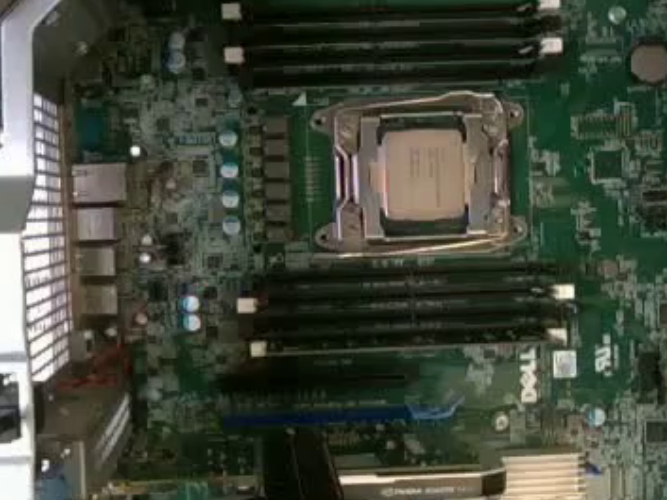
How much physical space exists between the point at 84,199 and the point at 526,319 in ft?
0.706

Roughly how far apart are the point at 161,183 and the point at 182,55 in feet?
0.203

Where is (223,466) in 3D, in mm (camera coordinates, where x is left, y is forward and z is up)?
(44, 298, -87)

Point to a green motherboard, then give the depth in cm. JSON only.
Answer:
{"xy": [616, 166], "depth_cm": 37.7}

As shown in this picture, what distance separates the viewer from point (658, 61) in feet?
1.222

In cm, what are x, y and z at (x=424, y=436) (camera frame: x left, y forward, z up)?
(-3.9, 33.7, -8.2)

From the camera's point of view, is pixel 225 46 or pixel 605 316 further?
pixel 605 316

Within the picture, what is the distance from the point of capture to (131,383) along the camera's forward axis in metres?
0.351

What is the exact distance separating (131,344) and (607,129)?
25.2cm

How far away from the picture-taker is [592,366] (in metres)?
0.381

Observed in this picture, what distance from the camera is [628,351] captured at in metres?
0.382

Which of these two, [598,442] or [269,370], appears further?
[598,442]

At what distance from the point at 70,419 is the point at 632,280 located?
270mm

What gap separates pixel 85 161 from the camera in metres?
0.332

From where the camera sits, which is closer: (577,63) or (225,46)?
(225,46)

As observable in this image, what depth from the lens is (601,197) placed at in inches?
14.83

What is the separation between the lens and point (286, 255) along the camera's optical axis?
35.9 centimetres

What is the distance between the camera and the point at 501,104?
0.369 meters
